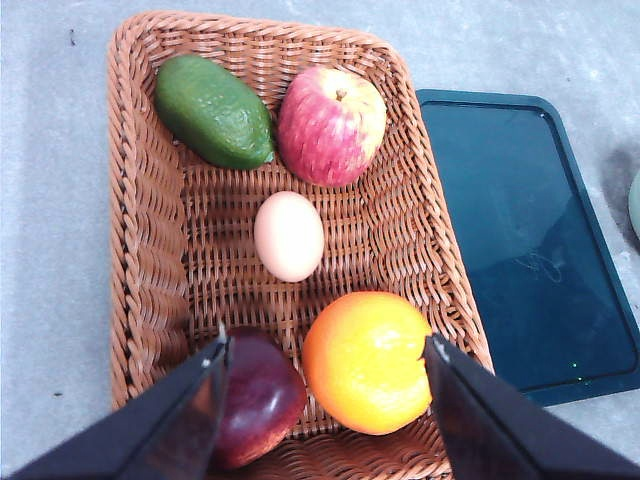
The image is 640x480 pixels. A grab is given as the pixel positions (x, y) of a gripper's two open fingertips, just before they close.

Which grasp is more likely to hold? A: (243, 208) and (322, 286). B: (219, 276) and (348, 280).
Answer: A

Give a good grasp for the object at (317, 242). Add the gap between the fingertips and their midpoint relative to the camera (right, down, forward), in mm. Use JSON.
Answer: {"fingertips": [[234, 243], [330, 248]], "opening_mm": 64, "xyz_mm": [-33, 4, 301]}

